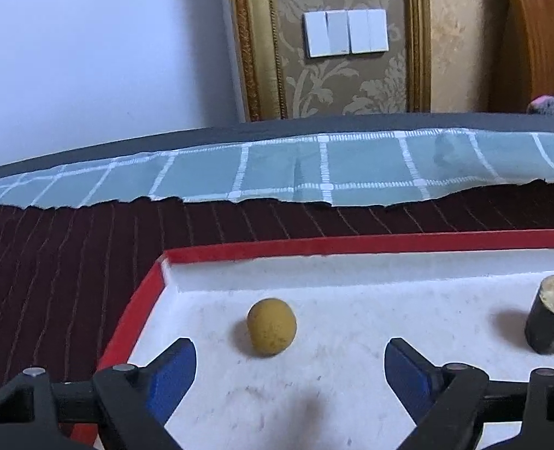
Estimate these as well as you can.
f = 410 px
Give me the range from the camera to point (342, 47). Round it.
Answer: It's roughly 75 cm from the lens.
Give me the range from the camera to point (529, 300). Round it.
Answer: It's roughly 23 cm from the lens.
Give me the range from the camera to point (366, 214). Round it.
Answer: It's roughly 34 cm from the lens.
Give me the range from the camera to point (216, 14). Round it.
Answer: It's roughly 74 cm from the lens.
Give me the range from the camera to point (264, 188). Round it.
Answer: It's roughly 40 cm from the lens.
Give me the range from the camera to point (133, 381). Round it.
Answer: It's roughly 10 cm from the lens.
